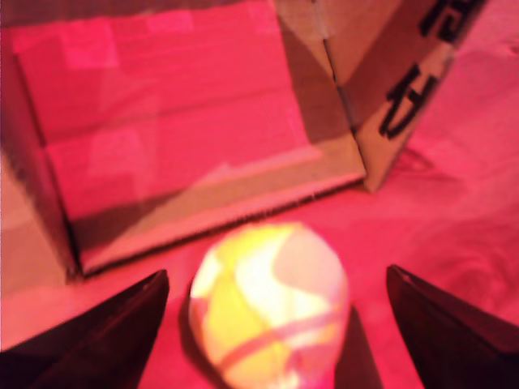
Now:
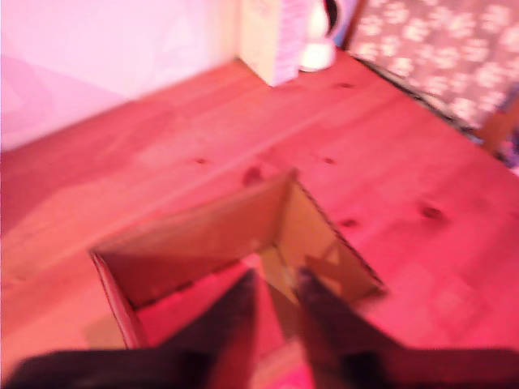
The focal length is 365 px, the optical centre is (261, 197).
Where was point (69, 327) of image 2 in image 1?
out of view
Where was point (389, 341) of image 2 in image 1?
on the gripper
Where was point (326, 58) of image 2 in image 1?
out of view
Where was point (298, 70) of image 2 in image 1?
out of view
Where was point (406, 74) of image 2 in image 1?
out of view
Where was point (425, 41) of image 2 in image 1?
out of view
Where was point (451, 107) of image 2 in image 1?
out of view
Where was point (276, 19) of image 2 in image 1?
out of view
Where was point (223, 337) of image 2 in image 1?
on the gripper
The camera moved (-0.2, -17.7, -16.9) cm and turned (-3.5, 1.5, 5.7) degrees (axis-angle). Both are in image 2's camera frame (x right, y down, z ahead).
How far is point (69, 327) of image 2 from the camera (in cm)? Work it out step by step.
In image 1: out of view, so can't triangulate
Depth ≈ 35.5 cm
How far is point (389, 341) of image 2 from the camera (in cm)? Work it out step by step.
In image 1: it moves with the camera, so can't triangulate
Depth ≈ 8.0 cm
